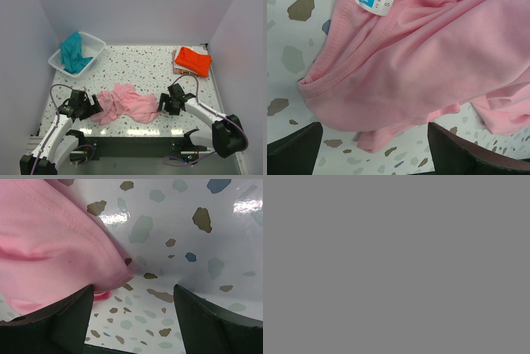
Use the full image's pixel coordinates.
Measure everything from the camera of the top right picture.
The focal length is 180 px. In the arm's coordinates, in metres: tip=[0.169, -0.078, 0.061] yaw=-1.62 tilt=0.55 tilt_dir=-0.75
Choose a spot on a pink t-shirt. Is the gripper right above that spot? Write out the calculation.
Pink t-shirt: pixel (418, 61)
Where the gripper would land: (361, 105)
Gap right in the picture: about 0.042 m
Gap up in the picture: about 0.048 m
Picture right, in the arm's axes = (cos(yaw), sin(yaw)) = (cos(-1.62), sin(-1.62)) = (-0.049, -0.999)
Picture up, in the arm's axes = (-sin(yaw), cos(yaw)) = (0.999, -0.049)
Move = gap right * picture right + gap up * picture up = 0.042 * (-0.049, -0.999) + 0.048 * (0.999, -0.049) = (0.046, -0.044) m
Target = tip + move = (0.169, -0.078) + (0.046, -0.044) = (0.215, -0.122) m
Distance to move = sqrt(0.046^2 + (-0.044)^2) = 0.064 m
Lined up (within 0.02 m)? 0.064 >= 0.02, so no
